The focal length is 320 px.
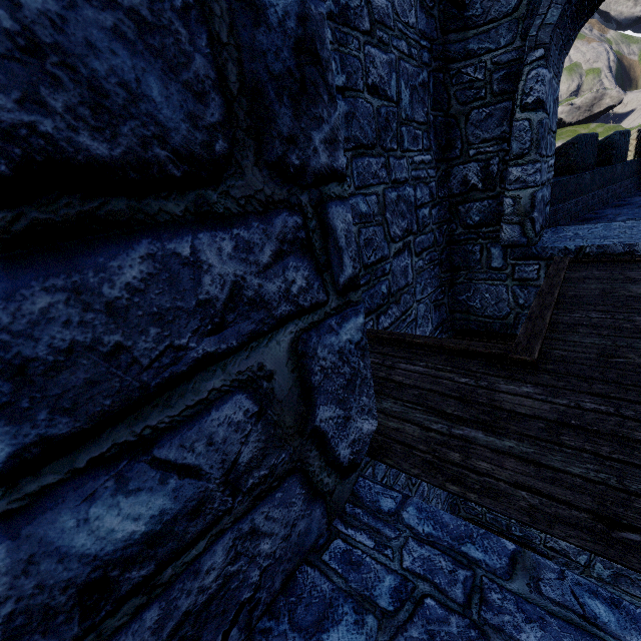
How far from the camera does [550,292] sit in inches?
137

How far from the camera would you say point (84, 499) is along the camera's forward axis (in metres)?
0.70

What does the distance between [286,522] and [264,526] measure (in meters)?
0.12

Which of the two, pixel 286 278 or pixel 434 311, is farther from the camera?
pixel 434 311

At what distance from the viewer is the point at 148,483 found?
806 millimetres

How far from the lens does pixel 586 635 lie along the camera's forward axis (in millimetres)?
1012

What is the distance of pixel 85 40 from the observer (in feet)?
2.06

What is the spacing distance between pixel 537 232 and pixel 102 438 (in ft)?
23.1

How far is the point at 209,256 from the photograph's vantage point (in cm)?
88

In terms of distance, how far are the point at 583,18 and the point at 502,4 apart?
1.87 metres

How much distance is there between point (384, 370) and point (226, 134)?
84.5 inches

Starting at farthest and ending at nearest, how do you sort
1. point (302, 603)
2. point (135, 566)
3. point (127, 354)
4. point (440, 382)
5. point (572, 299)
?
point (572, 299) > point (440, 382) > point (302, 603) > point (135, 566) > point (127, 354)

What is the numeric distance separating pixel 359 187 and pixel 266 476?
3.88 meters

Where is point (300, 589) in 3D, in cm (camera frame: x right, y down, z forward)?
(-8, 106, 126)

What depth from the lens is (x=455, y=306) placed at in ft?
23.5

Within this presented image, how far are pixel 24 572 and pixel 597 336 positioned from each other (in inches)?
138

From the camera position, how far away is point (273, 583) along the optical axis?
1.22 meters

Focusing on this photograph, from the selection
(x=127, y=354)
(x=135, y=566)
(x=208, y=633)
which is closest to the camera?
(x=127, y=354)

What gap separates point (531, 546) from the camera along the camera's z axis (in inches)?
329

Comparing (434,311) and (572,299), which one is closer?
(572,299)

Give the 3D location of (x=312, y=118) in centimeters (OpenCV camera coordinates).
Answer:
(-3, -71, 113)

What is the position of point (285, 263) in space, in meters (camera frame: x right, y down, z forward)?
(-0.12, -0.19, 1.10)

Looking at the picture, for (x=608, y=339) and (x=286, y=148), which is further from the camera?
(x=608, y=339)
